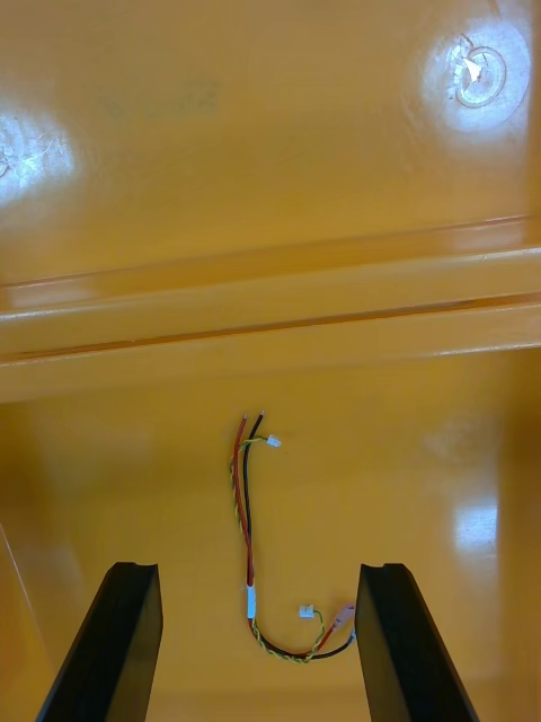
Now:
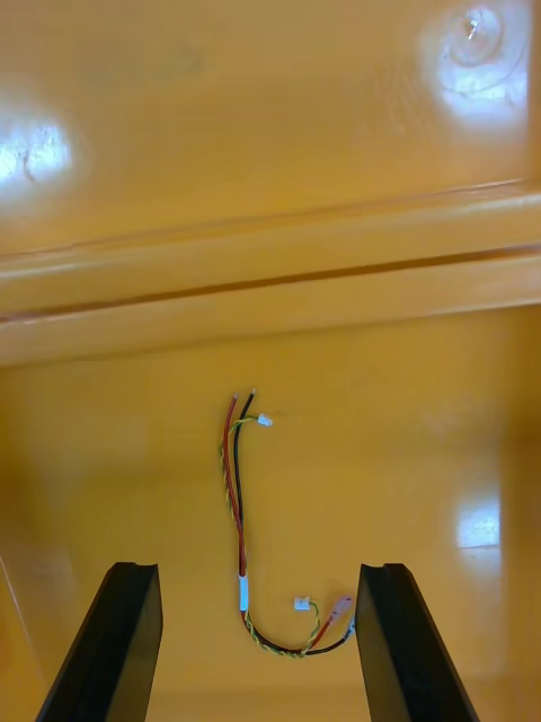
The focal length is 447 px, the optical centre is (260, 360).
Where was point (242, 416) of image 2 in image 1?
[252, 436]
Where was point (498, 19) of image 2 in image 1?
[501, 64]
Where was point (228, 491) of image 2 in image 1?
[237, 506]
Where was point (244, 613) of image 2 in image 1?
[251, 620]
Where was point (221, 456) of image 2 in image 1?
[231, 473]
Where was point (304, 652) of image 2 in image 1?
[309, 657]
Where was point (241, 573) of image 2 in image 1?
[249, 583]
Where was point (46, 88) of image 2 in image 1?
[64, 123]
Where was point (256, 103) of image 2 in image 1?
[268, 139]
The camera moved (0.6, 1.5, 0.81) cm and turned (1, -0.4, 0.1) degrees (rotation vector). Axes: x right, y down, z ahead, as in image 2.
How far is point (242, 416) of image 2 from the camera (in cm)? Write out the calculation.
Same point in image 1: (252, 436)
Lens distortion: small
Corrected for the turn = (252, 436) rotated by (-1, 0.4, -0.1) degrees = (255, 444)
Parallax in y = 444 - 416 = 28 px
Pixels from centre = 444 - 360 = 84 px
Depth = (focal length * move down - pixels from centre * move ahead) / parallax = (447 * 1.5 - 84 * 0.81) / 28 = (670.5 - 68.04) / 28 = 602.46 / 28 = 21.5 cm
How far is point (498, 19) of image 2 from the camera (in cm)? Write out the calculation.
Same point in image 1: (501, 64)
Lens distortion: small
Corrected for the turn = (501, 64) rotated by (-1, 0.4, -0.1) degrees = (502, 74)
Parallax in y = 74 - 19 = 55 px
Pixels from centre = 74 - 360 = -286 px
Depth = (focal length * move down - pixels from centre * move ahead) / parallax = (447 * 1.5 - (-286) * 0.81) / 55 = (670.5 - (-231.66)) / 55 = 902.16 / 55 = 16.4 cm
